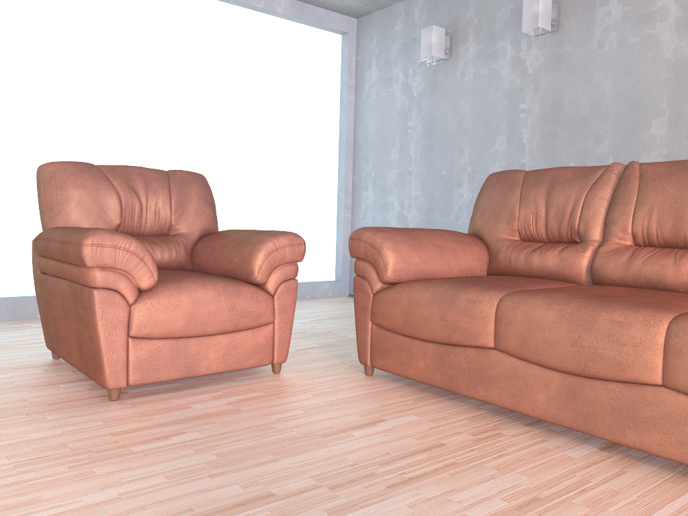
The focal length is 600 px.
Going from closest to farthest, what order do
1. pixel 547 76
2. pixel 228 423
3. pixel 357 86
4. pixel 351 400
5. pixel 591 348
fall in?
pixel 591 348 → pixel 228 423 → pixel 351 400 → pixel 547 76 → pixel 357 86

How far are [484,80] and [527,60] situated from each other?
354 millimetres

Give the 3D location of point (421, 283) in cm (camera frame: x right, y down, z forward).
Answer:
(31, 10, 237)

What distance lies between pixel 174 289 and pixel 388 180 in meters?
3.02

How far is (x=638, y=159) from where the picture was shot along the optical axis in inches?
133

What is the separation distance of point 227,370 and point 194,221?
2.89 ft

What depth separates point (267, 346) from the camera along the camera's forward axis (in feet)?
8.33

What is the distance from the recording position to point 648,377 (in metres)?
1.65

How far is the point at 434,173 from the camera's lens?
15.1 feet

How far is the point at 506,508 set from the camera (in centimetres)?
143

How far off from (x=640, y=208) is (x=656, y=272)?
0.30 metres

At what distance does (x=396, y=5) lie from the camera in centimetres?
489

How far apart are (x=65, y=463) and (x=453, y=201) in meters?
3.38

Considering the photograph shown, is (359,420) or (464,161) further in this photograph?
(464,161)

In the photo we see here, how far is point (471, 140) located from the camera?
4.30 m

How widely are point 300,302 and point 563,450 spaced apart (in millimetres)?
3266

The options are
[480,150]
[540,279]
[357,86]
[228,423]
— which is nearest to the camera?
[228,423]

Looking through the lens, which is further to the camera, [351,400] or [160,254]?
[160,254]

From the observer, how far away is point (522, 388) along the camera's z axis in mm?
1974

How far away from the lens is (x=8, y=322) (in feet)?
12.0

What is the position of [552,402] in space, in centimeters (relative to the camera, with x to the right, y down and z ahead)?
(66, 46, 189)

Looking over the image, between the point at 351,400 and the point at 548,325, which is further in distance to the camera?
the point at 351,400

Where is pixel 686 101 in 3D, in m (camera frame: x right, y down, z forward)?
(1.83, -0.84, 3.18)
